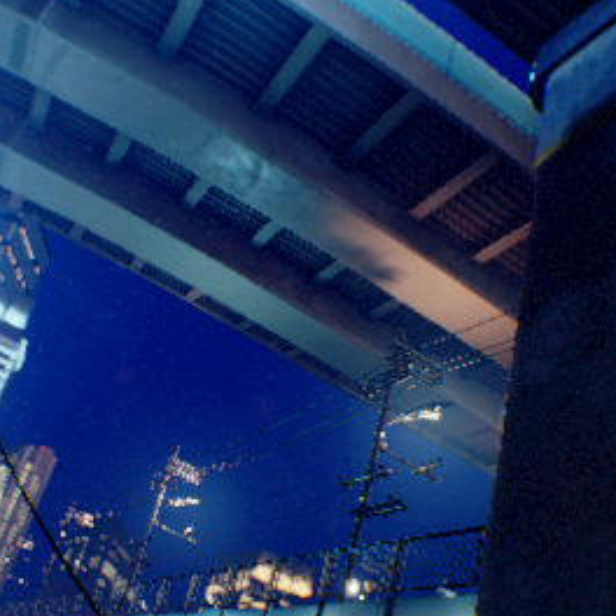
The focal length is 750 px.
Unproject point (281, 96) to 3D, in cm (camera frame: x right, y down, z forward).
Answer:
(-95, -582, 2193)

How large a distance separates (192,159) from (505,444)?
12927mm

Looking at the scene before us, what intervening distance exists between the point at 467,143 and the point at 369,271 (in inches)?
195

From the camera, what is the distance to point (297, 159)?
22.7 meters

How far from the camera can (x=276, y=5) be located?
20256 mm

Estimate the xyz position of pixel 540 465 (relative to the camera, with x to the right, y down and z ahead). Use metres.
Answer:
(3.87, 2.78, 13.45)

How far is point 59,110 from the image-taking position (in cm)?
2423

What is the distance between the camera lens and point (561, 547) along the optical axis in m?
12.1

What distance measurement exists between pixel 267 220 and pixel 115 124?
258 inches

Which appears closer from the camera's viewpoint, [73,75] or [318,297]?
[73,75]

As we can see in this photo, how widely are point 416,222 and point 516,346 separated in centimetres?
961

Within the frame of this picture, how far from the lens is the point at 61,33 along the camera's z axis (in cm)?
2009

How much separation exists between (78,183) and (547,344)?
16364mm

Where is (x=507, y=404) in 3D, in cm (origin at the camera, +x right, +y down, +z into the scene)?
(368, 194, 1502)

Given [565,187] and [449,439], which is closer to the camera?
[565,187]

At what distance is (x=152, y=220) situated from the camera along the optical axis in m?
25.7

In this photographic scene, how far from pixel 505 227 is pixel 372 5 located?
7.83m

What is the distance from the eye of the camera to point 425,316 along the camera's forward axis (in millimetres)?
26548

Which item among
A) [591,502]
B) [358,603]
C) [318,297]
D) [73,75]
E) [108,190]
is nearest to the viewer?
[591,502]

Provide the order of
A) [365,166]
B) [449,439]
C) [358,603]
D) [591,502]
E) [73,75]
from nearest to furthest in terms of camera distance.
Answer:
1. [591,502]
2. [358,603]
3. [73,75]
4. [365,166]
5. [449,439]

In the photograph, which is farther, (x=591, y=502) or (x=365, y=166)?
(x=365, y=166)

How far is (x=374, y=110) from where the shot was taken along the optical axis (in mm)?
22343

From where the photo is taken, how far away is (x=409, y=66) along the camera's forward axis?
21.3 meters
